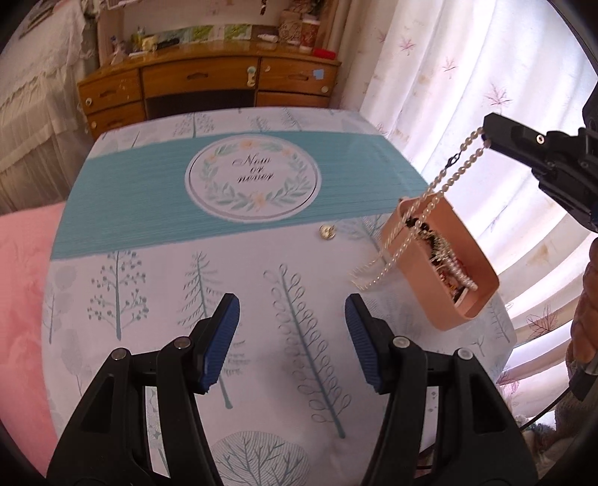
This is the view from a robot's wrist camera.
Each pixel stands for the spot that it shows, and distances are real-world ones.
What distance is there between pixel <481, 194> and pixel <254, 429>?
581 mm
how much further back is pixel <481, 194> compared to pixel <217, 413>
233 mm
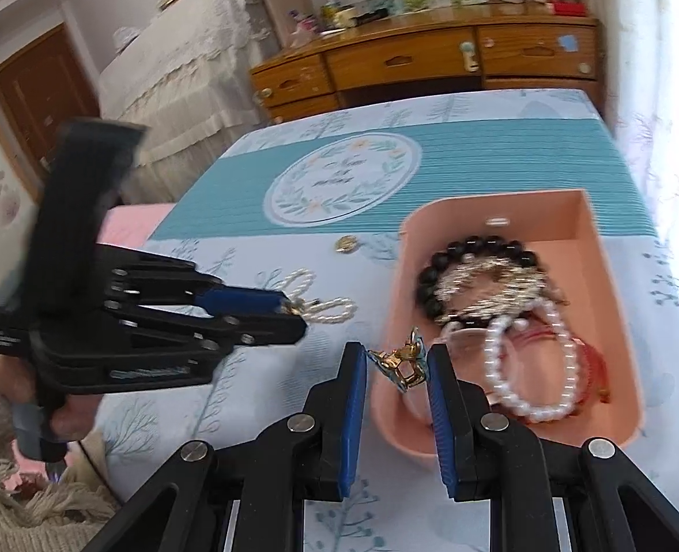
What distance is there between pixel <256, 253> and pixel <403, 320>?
215 mm
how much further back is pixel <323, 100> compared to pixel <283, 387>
903 mm
